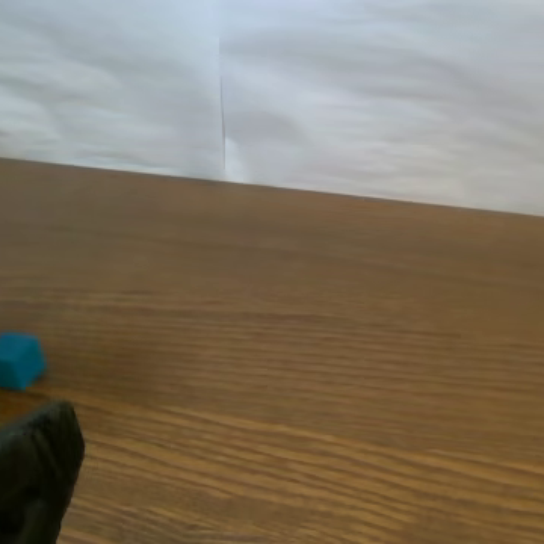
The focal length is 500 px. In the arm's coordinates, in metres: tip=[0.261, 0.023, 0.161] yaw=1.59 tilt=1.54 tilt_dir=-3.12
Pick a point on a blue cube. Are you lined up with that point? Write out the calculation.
Blue cube: at (11, 360)
Going straight down, the gripper lands: below the picture
Offset right in the picture ≈ -0.195 m
Offset up in the picture ≈ 0.175 m
Picture right, in the arm's axes = (cos(yaw), sin(yaw)) = (cos(1.59), sin(1.59)) = (-0.019, 1.000)
Picture up, in the arm's axes = (-sin(yaw), cos(yaw)) = (-1.000, -0.019)
Move = offset right × picture right + offset up × picture up = -0.195 × (-0.019, 1.000) + 0.175 × (-1.000, -0.019) = (-0.171, -0.198) m
Goal = tip + move = (0.261, 0.023) + (-0.171, -0.198) = (0.090, -0.175) m
Length of the move = √((-0.171)² + (-0.198)²) = 0.262 m
Lined up (within 0.02 m)? 0.262 ≥ 0.02, so no
